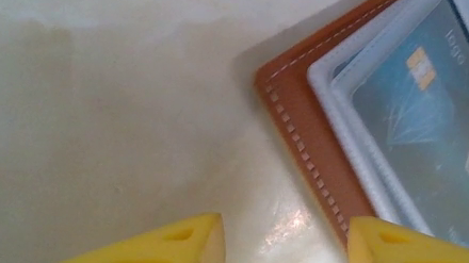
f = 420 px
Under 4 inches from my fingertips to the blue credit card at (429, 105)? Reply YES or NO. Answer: YES
